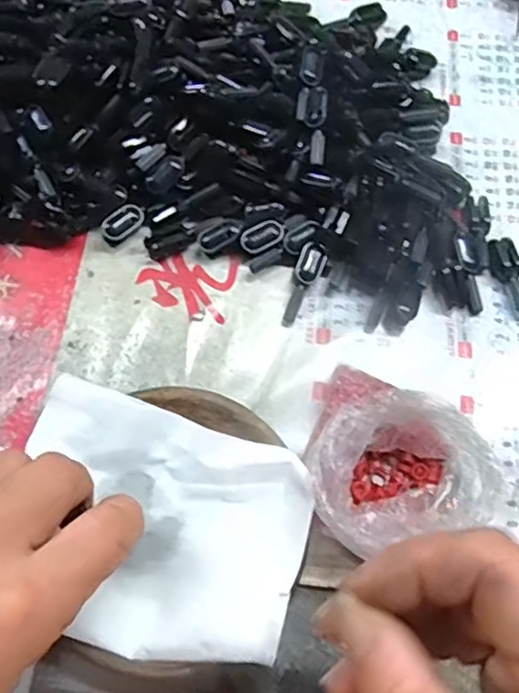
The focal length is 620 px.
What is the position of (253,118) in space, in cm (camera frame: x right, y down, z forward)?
(-0.3, -12.4, 33.0)

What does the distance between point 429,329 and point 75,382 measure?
17.3 cm

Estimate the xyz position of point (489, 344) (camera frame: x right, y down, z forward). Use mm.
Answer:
(116, -1, 311)

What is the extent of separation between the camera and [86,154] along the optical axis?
1.047ft

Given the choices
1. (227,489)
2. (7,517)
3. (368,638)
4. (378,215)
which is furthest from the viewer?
(378,215)

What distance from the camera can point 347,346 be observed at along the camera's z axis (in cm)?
31.1

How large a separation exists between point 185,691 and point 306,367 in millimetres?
146

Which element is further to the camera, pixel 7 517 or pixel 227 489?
pixel 227 489

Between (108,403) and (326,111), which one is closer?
(108,403)

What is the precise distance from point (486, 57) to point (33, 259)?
0.990ft

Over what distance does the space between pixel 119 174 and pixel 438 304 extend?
7.12 inches

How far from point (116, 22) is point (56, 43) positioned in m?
0.039

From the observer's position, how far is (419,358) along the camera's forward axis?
0.309m

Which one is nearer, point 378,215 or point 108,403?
point 108,403

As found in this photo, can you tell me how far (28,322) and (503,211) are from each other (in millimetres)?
261

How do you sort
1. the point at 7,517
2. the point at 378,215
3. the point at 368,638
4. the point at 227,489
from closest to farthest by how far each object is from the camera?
the point at 368,638 → the point at 7,517 → the point at 227,489 → the point at 378,215

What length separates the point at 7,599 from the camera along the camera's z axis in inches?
6.87

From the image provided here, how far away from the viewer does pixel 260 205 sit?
328 millimetres

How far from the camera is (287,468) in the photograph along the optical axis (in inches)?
10.24

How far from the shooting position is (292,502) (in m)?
0.258

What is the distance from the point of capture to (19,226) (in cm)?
32.9

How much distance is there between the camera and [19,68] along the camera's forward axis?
317mm

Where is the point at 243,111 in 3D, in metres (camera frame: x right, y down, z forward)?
(-0.009, -0.127, 0.329)
